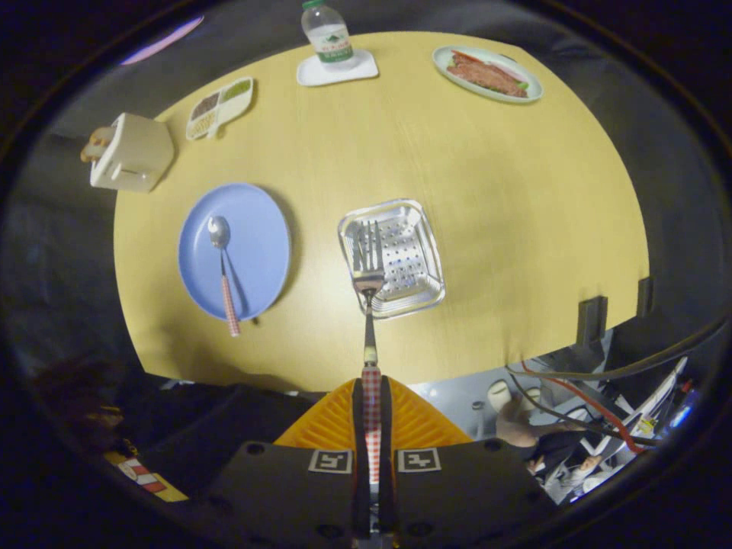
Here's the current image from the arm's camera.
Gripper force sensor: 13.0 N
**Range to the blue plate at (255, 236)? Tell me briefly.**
That's 32.2 centimetres.

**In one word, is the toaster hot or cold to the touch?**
Unknown

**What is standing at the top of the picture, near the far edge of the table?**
It is a clear plastic bottle with a green and white label.

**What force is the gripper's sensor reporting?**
13.0 N

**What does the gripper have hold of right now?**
A fork with a checkered handle

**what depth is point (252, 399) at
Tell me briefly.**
Maybe 29.0 centimetres.

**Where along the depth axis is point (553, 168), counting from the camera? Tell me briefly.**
Roughly 25.8 centimetres from the viewpoint.

